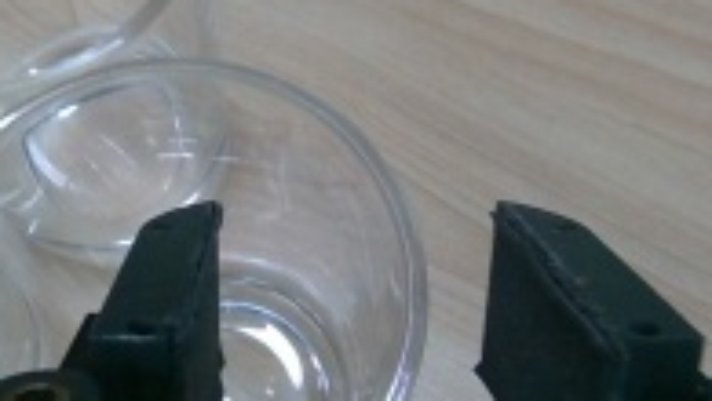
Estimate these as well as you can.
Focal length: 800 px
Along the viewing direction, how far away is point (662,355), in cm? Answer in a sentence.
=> Point (662,355) lies at roughly 7.3 centimeters from the camera.
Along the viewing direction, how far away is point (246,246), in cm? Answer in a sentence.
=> Point (246,246) lies at roughly 19.7 centimeters from the camera.
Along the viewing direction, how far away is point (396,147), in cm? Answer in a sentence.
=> Point (396,147) lies at roughly 21.0 centimeters from the camera.
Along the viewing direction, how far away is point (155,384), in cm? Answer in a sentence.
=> Point (155,384) lies at roughly 7.2 centimeters from the camera.
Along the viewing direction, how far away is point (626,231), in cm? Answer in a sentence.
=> Point (626,231) lies at roughly 20.1 centimeters from the camera.
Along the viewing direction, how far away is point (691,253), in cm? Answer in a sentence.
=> Point (691,253) lies at roughly 19.9 centimeters from the camera.
